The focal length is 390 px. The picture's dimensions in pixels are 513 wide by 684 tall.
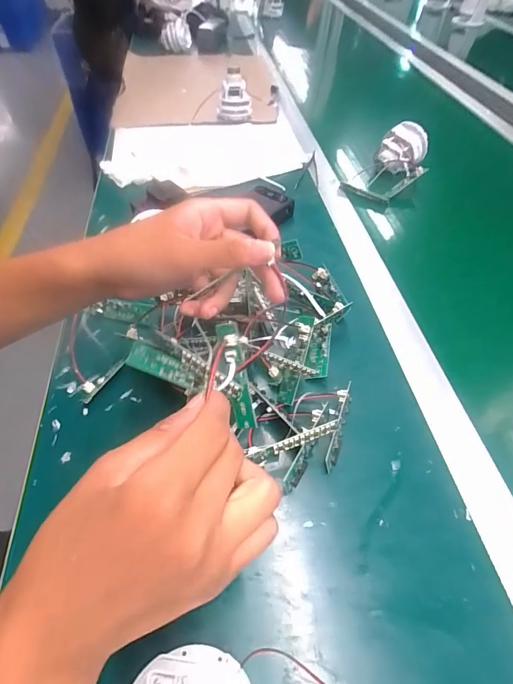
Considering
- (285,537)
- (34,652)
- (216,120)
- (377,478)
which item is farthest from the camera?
(216,120)

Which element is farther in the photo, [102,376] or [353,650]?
[102,376]

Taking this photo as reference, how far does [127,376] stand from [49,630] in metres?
0.235

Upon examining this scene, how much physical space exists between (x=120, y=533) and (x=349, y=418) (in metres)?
0.243

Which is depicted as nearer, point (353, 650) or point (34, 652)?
point (34, 652)

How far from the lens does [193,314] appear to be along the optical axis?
28.7cm

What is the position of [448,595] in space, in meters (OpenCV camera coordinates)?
(0.133, 0.175, 0.267)

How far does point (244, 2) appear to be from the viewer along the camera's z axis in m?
1.123

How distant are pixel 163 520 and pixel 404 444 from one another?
0.249m

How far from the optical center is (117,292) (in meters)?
0.286

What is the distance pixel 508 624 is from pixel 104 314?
429 mm

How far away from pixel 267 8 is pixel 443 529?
1369 millimetres

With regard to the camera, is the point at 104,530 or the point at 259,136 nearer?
the point at 104,530

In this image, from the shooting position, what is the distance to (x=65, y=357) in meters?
0.383

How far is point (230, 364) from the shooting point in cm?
29.4

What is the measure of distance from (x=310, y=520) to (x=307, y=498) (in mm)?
17

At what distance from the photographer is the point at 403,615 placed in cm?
25.9

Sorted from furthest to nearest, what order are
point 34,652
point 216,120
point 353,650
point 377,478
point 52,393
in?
point 216,120 > point 52,393 > point 377,478 > point 353,650 > point 34,652

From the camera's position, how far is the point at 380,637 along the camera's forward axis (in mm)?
251

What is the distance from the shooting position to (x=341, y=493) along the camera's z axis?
310 mm

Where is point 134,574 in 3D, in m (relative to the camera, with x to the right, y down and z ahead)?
(-0.048, 0.092, 0.153)

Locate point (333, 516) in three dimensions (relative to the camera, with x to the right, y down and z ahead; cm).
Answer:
(5.9, 13.5, 29.9)

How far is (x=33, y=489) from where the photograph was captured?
0.304 m
